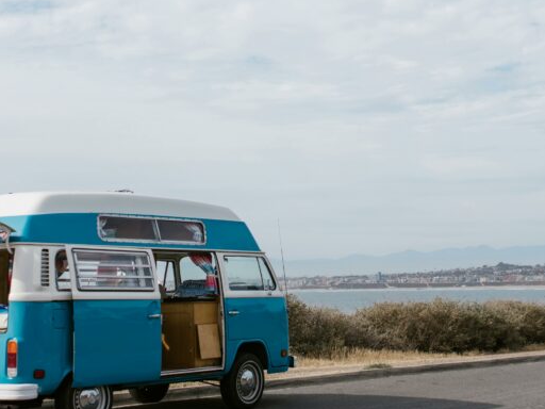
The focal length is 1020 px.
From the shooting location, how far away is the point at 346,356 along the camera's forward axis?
2501cm

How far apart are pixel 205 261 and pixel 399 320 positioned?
1553cm

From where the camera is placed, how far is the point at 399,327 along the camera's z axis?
28215mm

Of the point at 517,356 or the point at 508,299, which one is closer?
the point at 517,356

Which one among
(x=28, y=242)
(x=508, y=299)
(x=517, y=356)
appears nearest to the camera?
(x=28, y=242)

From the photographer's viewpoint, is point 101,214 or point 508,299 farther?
point 508,299

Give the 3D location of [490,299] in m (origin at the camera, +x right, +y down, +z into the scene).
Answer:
(7.14, 3.13, 33.51)

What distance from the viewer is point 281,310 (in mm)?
14705

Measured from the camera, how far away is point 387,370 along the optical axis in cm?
1986

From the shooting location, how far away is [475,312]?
29.2 metres

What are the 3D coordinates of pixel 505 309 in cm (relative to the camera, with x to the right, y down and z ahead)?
(708, 320, 3111)

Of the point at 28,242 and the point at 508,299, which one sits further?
the point at 508,299

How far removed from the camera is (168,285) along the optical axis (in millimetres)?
14111

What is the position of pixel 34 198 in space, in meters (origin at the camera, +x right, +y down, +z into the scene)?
(-2.73, -0.07, 11.64)

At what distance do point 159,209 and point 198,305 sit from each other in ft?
5.16

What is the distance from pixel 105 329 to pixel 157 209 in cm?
184

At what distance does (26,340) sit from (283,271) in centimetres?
748

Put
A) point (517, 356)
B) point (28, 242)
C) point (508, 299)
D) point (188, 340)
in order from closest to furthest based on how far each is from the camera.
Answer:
point (28, 242)
point (188, 340)
point (517, 356)
point (508, 299)

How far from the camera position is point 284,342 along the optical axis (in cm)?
1462

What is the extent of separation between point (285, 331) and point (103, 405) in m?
3.57

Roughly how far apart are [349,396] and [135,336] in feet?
15.1

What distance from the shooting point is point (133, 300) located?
12266 mm

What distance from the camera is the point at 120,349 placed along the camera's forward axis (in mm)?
12018
